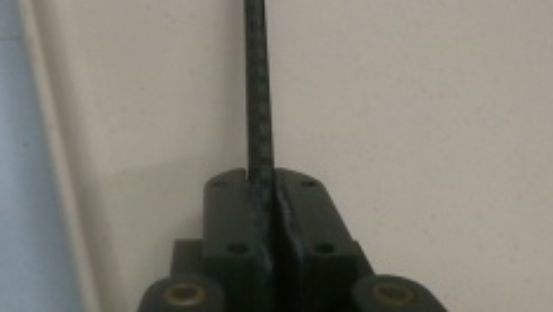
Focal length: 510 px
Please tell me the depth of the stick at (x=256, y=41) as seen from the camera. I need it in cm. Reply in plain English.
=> Roughly 13.2 centimetres.
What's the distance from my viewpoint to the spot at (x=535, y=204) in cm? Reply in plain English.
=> About 15.2 centimetres from the camera.
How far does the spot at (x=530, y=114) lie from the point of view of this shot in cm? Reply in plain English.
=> It's 16.5 centimetres away.
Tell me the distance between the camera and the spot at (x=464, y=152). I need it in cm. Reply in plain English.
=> I'd say 14.9 centimetres.
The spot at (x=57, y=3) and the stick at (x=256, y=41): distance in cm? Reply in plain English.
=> Somewhere around 4.9 centimetres.
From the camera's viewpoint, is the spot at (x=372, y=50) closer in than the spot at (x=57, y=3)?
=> no
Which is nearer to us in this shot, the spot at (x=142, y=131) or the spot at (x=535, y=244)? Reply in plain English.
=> The spot at (x=142, y=131) is nearer.
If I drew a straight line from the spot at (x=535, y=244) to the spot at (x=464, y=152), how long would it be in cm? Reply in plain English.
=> Roughly 3.1 centimetres.
